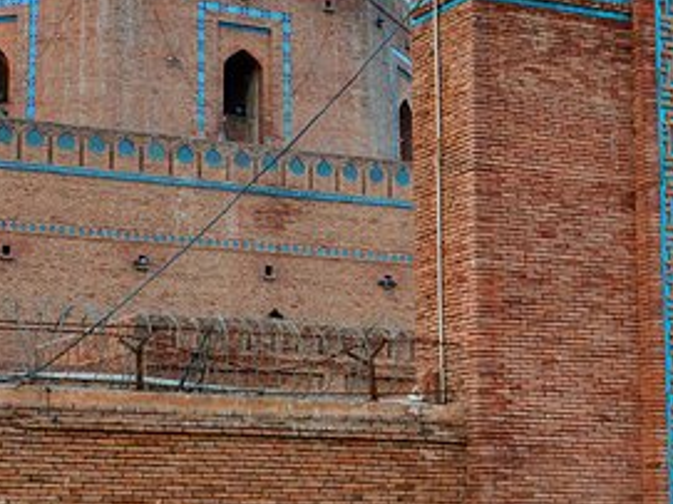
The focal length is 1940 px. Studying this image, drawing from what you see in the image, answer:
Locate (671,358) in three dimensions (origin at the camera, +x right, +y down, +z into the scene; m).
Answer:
(1.88, 0.60, 10.81)

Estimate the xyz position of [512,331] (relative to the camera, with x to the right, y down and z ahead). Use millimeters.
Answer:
(960, 433, 10540)

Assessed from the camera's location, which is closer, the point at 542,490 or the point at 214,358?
the point at 542,490

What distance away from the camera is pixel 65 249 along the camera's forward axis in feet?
67.2

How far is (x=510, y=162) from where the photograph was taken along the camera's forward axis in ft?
35.1

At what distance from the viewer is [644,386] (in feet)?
35.4

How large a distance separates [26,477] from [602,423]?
3226 mm

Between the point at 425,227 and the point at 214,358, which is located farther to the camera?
the point at 214,358

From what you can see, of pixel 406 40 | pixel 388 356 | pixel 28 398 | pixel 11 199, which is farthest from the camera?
pixel 406 40

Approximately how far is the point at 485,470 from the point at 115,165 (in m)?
11.2

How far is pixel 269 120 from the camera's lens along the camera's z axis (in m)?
23.5

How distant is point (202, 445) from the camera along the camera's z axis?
9835 mm

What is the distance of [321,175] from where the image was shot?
21.8m

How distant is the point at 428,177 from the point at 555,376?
1.34 metres

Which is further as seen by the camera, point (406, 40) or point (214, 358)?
point (406, 40)

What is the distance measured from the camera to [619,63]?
11.1 meters

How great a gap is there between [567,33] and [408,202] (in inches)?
443

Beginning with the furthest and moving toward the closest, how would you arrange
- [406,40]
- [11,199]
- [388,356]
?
[406,40] → [11,199] → [388,356]

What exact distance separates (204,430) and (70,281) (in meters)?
10.8

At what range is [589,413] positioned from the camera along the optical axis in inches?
420

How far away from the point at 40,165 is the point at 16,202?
48 centimetres

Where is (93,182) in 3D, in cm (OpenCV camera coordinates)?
(-259, -74, 2082)

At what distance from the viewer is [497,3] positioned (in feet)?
35.5
